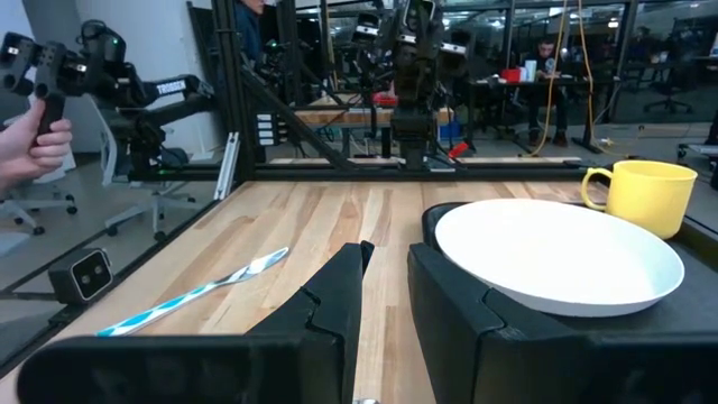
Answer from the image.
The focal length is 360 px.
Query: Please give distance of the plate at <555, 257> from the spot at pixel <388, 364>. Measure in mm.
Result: The Euclidean distance from the plate at <555, 257> to the spot at pixel <388, 364> measures 265 mm.
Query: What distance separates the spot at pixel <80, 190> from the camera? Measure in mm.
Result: Measured from the camera, the spot at pixel <80, 190> is 3264 mm away.
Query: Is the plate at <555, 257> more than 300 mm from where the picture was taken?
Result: Yes
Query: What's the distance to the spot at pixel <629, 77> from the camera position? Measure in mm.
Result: The distance from the camera to the spot at pixel <629, 77> is 3750 mm.
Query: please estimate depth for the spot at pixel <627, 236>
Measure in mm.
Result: The spot at pixel <627, 236> is at a depth of 437 mm.
